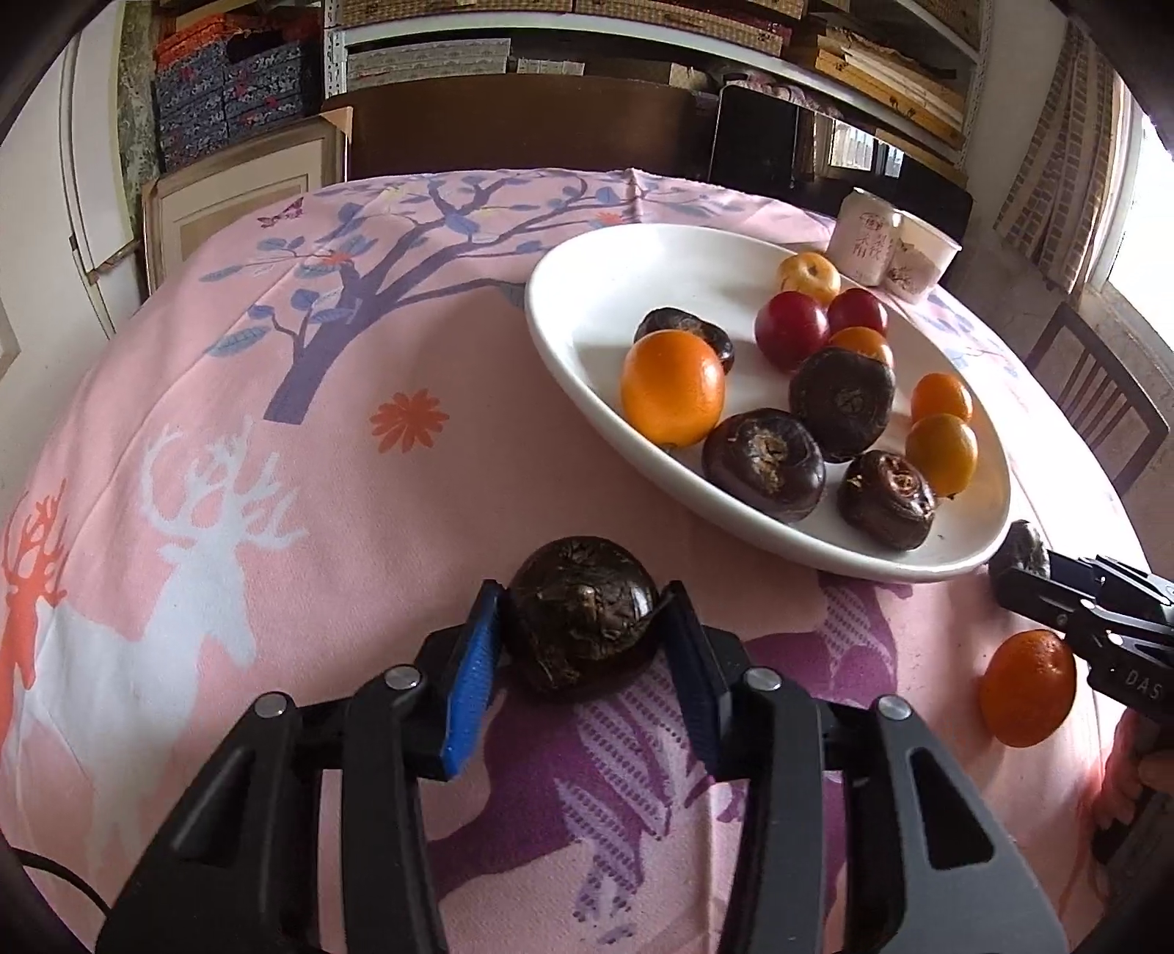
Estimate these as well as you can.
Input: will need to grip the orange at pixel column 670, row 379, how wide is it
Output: 0.036 metres
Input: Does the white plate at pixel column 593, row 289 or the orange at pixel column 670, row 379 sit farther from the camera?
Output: the white plate
